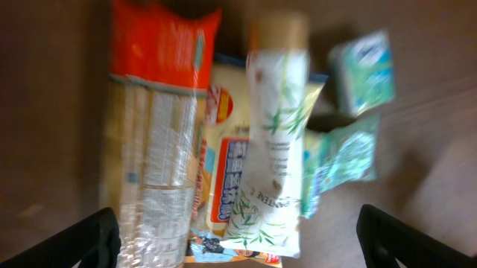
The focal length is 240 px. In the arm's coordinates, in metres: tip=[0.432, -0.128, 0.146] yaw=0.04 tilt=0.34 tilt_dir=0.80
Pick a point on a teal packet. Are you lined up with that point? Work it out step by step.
Teal packet: at (360, 58)
Spot straight below the gripper: (203, 140)
Error right in the image ≈ 0.153 m
Error up in the image ≈ 0.076 m
Image right, in the arm's axes = (cos(yaw), sin(yaw)) = (cos(0.04), sin(0.04)) = (0.999, 0.040)
Image up, in the arm's axes = (-sin(yaw), cos(yaw)) = (-0.040, 0.999)
Move = error right × image right + error up × image up = 0.153 × (0.999, 0.040) + 0.076 × (-0.040, 0.999) = (0.150, 0.082) m
Goal = tip + move = (0.432, -0.128) + (0.150, 0.082) = (0.582, -0.046) m
Distance to move = √(0.150² + 0.082²) = 0.171 m
Lined up (within 0.02 m)? 0.171 ≥ 0.02, so no
